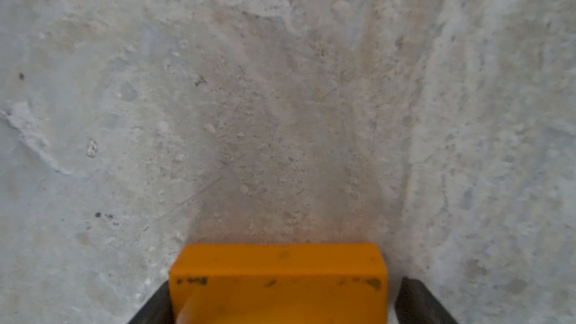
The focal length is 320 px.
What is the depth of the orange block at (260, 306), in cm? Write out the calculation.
Physical span ~ 5.6 cm
Endpoints: (173, 306), (386, 306)
Span in pixels = 386 - 173 = 213 px
Distance = focal length * physical span / span in pixels = 320 * 5.6 / 213 = 8.4 cm
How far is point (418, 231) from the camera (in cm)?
9.4
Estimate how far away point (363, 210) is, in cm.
9.4
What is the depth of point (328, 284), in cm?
8.2
